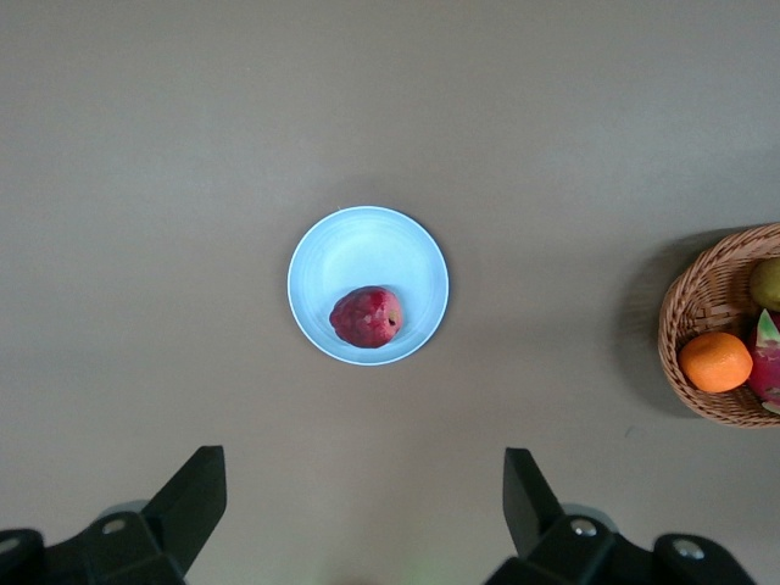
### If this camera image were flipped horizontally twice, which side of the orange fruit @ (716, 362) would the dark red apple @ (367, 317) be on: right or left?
Left.

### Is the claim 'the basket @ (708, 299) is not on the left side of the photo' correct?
Yes.

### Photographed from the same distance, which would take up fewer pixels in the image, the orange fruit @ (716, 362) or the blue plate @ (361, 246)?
The orange fruit.

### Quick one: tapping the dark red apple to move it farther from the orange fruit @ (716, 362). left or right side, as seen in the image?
Right.

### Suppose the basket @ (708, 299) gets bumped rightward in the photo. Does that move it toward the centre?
No.

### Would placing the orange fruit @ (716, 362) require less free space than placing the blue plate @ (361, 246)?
Yes.

